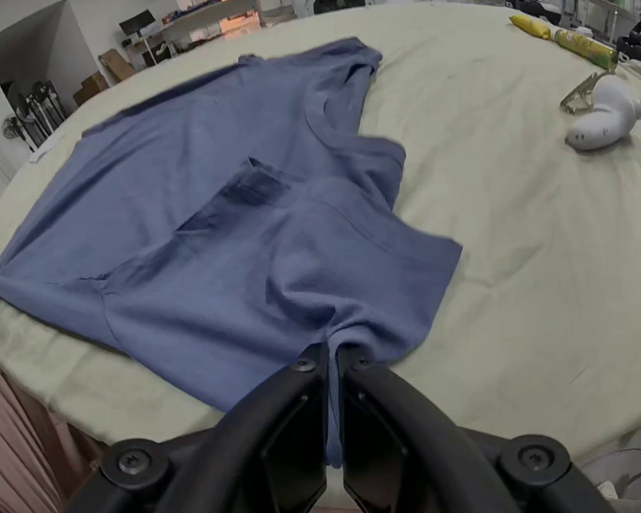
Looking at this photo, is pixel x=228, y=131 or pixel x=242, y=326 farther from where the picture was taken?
pixel x=228, y=131
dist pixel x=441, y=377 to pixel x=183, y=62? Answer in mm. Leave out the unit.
1028
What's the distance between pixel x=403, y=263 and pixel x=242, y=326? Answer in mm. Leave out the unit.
86
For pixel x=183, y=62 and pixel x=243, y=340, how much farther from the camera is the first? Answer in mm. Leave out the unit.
566
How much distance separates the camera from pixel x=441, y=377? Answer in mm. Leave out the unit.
120
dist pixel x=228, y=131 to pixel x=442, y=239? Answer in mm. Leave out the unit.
227
